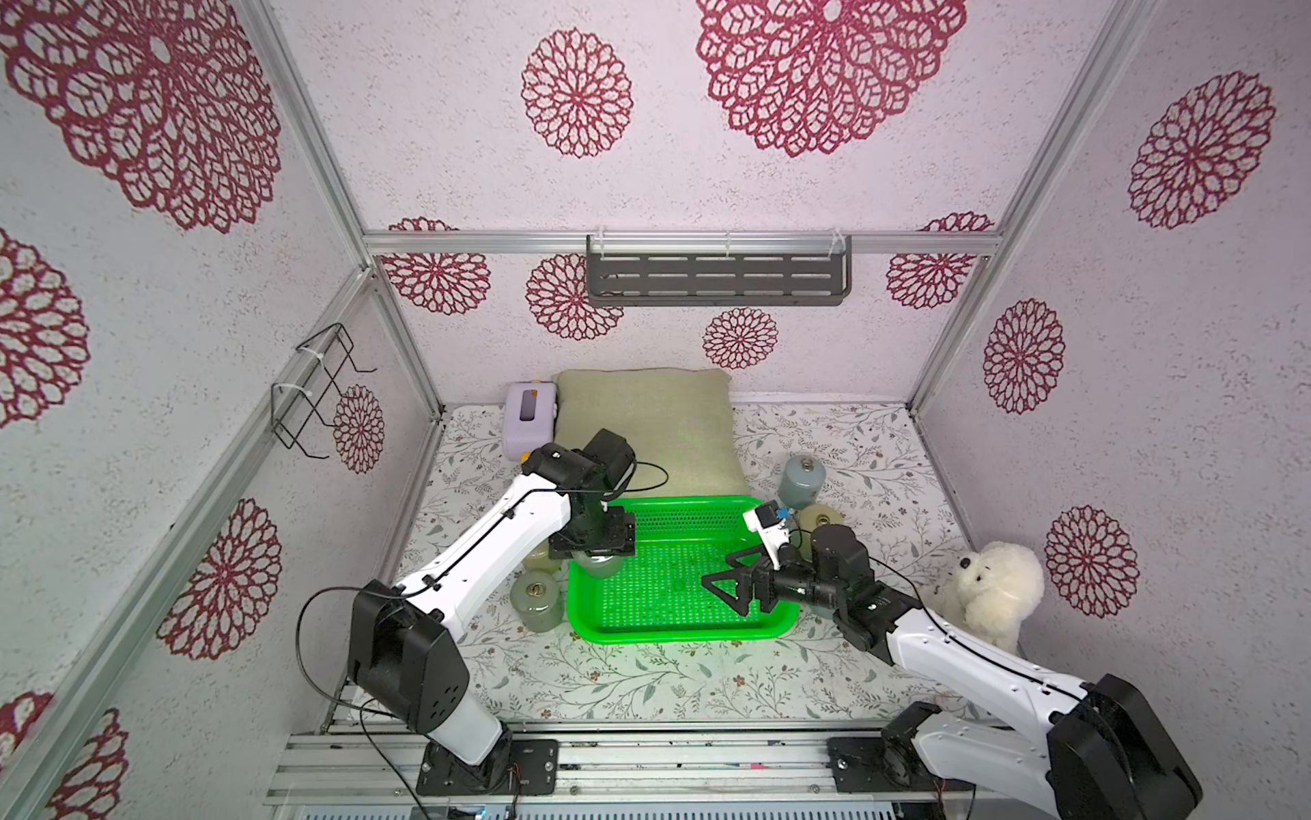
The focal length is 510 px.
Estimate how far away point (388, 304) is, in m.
1.03
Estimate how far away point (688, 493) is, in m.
0.97
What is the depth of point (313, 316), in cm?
84.4
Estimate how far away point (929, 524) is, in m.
1.03
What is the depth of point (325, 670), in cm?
47.3
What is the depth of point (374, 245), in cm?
94.8
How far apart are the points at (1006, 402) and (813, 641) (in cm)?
59.8
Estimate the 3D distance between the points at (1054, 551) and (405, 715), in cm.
99.6
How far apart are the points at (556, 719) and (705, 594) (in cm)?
32.3
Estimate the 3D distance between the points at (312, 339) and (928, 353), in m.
1.24
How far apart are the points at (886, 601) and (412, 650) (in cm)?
53.3
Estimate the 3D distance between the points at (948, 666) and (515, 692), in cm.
63.2
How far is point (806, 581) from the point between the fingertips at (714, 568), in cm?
14.6
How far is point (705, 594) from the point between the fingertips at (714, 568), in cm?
16.5
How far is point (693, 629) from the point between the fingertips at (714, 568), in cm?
16.7
